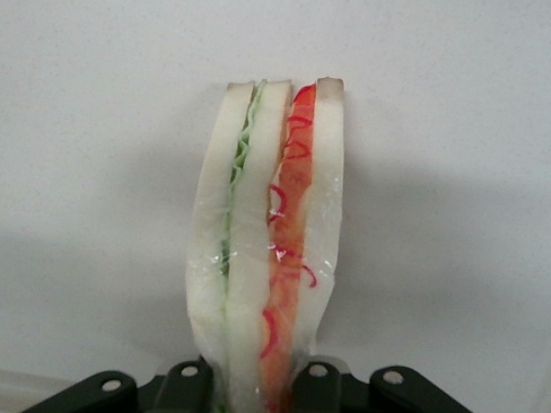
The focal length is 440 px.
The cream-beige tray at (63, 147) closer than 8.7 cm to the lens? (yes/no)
No.
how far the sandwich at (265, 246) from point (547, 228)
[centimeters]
15.9 cm.
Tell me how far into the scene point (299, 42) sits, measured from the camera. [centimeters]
18.9 cm.
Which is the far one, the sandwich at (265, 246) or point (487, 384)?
Point (487, 384).
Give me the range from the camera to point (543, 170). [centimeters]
20.4 cm.
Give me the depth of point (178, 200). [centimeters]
20.9 cm.
